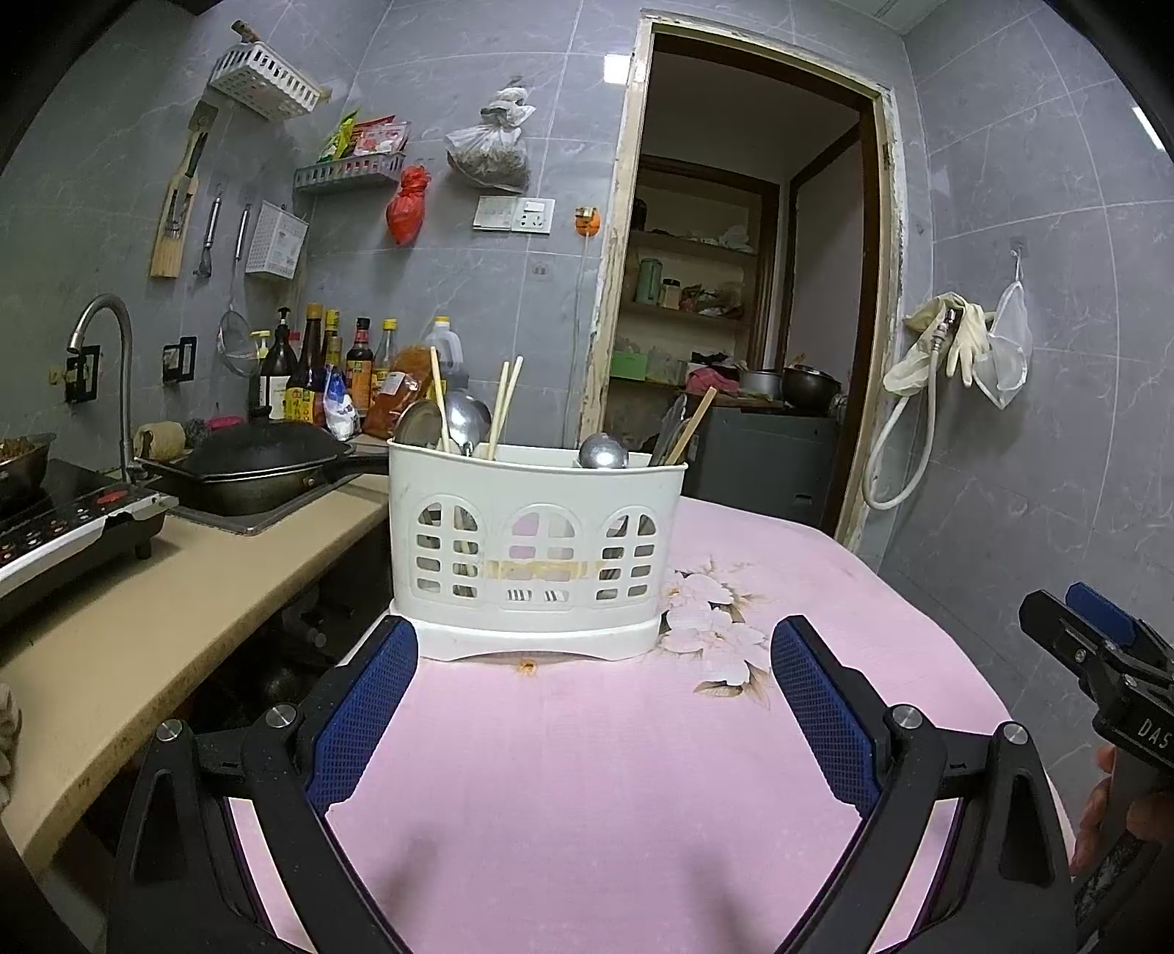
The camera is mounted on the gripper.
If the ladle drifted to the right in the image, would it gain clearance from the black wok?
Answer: yes
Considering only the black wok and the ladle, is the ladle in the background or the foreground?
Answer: the foreground
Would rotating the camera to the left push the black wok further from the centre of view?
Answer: no
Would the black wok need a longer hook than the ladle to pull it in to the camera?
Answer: yes
